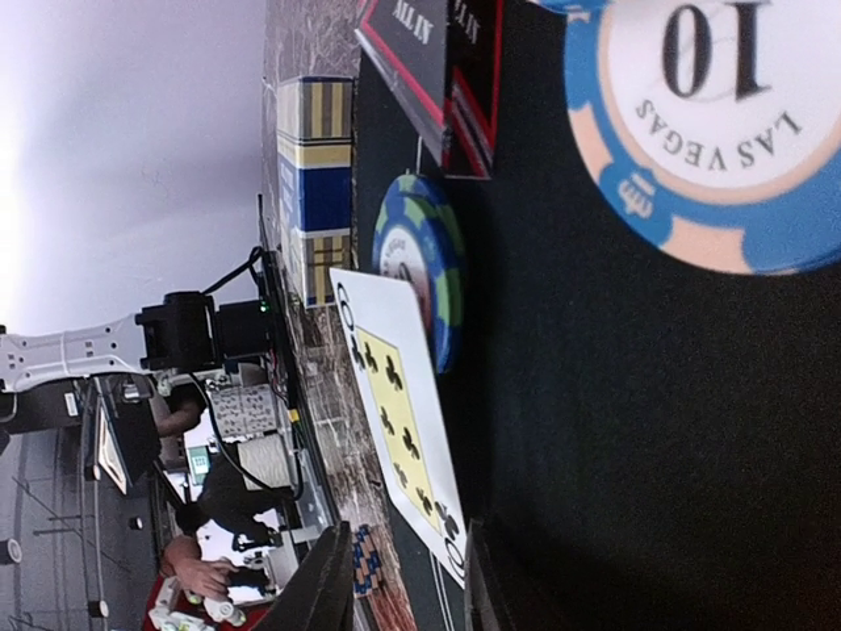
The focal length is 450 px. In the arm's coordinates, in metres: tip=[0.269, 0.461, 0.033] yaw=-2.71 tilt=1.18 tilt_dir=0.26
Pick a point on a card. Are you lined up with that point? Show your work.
Card: at (377, 305)
Spot straight below the gripper: (475, 524)
Error right in the image ≈ -0.027 m
Error up in the image ≈ 0.049 m
Image right, in the arm's axes = (cos(yaw), sin(yaw)) = (cos(-2.71), sin(-2.71)) = (-0.908, -0.418)
Image up, in the arm's axes = (-sin(yaw), cos(yaw)) = (0.418, -0.908)
Move = error right * image right + error up * image up = -0.027 * (-0.908, -0.418) + 0.049 * (0.418, -0.908) = (0.045, -0.033) m
Goal = tip + move = (0.269, 0.461) + (0.045, -0.033) = (0.314, 0.428) m
Distance to move = sqrt(0.045^2 + (-0.033)^2) = 0.056 m
Lined up (within 0.02 m)? 0.056 >= 0.02, so no
